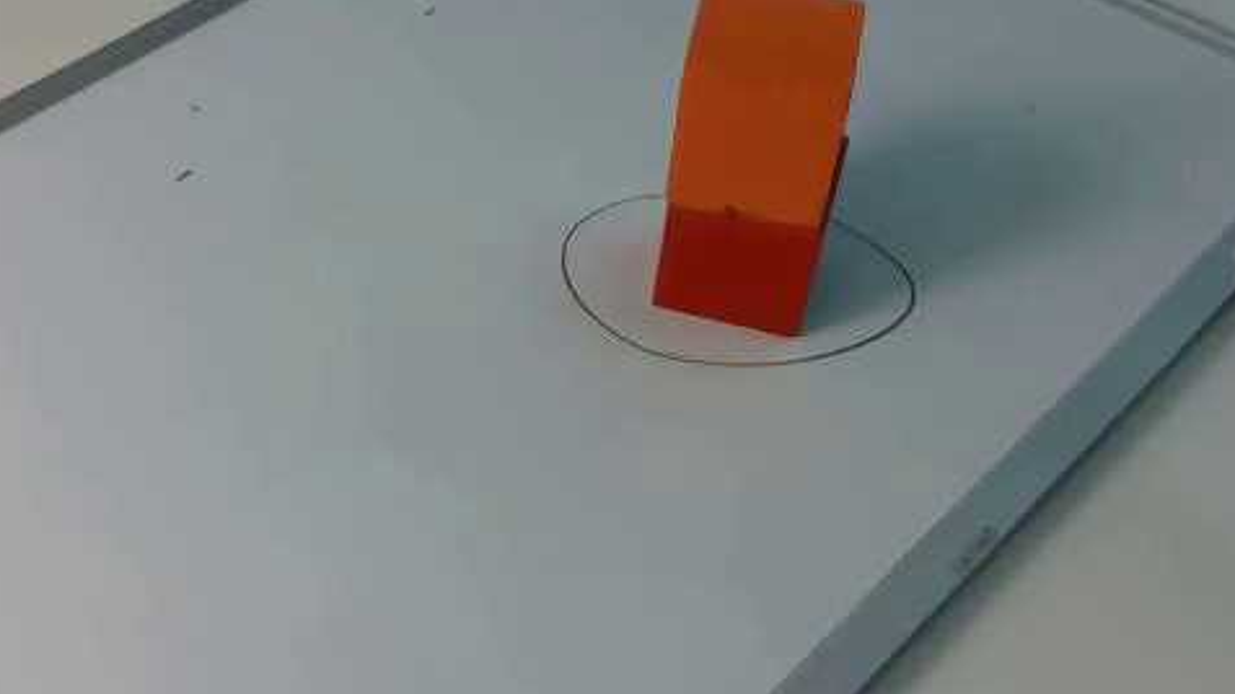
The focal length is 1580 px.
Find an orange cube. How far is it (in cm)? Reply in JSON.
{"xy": [767, 97], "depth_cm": 46.9}
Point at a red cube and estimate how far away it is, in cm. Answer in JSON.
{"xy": [736, 262], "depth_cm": 51.6}
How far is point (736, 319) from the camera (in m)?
0.54
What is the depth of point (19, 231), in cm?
57.5
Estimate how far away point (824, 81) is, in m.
0.46
